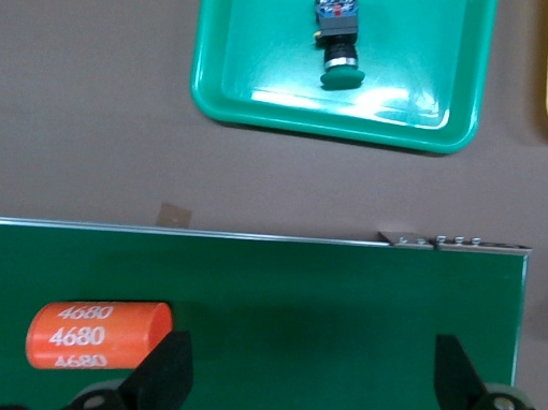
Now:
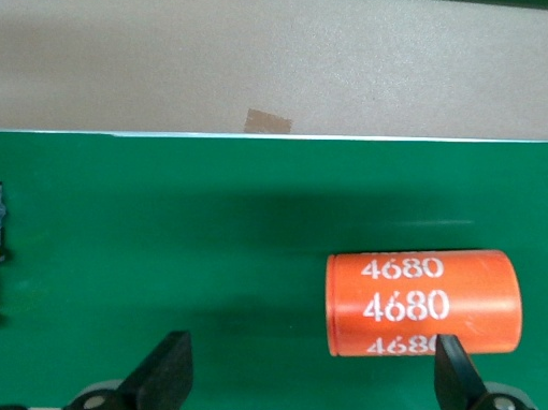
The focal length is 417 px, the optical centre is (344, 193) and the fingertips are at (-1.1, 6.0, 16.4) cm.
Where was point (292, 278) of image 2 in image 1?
[183, 320]
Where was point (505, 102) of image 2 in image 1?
[340, 205]
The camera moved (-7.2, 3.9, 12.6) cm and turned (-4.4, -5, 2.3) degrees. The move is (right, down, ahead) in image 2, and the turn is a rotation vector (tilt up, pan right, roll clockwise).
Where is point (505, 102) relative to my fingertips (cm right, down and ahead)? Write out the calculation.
In image 1: (340, 205)
Lens distortion: small
With the camera's turn undone = (340, 205) rotated by (4.4, 5, -2.3) degrees = (376, 172)
Shift in x = 376 - 505 = -129 px
Pixels from centre = 376 - 344 = 32 px
Depth = (focal length · move right - pixels from centre · move ahead) / shift = (417 · (-7.2) - 32 · 12.6) / (-129) = (-3002.4 - 403.2) / (-129) = -3405.6 / (-129) = 26.4 cm
Right of the camera = (x - centre x) · depth / focal length = (505 - 344) · 26.4 / 417 = 10.2 cm
Down from the camera = (y - centre y) · depth / focal length = (102 - 193) · 26.4 / 417 = -5.8 cm
From the fingertips = (right, down, depth) - fingertips = (10.2, -5.8, 26.4) - (-1.1, 6.0, 16.4) = (11.3, -11.8, 10.0) cm
Would closing now pinch that exact spot? no
